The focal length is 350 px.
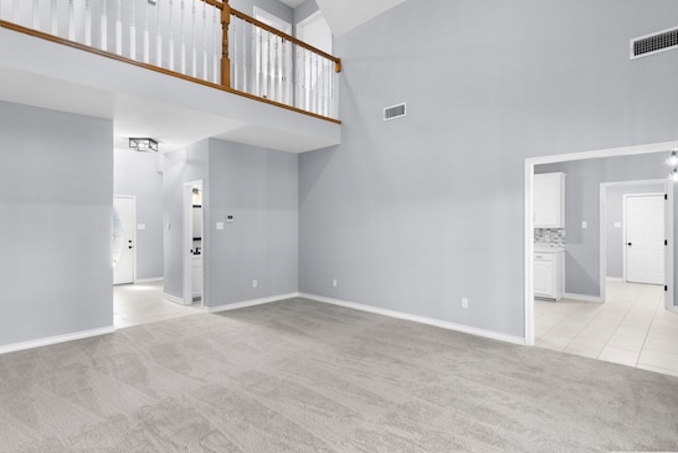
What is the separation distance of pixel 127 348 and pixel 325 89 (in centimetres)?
483

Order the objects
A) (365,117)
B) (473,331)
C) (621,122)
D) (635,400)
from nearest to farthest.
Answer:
(635,400) → (621,122) → (473,331) → (365,117)

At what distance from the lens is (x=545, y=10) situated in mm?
3986

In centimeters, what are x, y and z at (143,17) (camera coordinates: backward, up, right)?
(-554, 338, -317)

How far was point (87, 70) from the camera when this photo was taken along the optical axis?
323 cm

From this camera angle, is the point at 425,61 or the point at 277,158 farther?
the point at 277,158

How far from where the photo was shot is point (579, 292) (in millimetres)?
6678

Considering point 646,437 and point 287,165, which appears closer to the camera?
point 646,437

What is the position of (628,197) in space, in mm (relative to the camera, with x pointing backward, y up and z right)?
(-8643, 689, 6847)

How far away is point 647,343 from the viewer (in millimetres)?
4266

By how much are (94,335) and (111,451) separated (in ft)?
8.97

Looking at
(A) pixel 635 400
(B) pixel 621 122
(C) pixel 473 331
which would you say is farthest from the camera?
(C) pixel 473 331

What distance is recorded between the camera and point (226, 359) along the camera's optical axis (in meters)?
3.64

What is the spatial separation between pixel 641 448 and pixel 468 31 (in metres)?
4.53

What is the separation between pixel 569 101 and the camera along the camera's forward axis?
386 cm

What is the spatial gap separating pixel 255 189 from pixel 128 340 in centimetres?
300

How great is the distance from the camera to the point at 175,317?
5246 millimetres

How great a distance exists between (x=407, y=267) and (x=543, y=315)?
2.21m

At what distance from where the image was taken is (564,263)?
6.84 m

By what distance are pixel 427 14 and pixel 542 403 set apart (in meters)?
4.87

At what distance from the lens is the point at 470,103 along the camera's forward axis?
4.59 metres

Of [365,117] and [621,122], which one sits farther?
[365,117]

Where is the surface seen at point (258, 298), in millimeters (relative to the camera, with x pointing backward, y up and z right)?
(-6200, -1256, -1415)
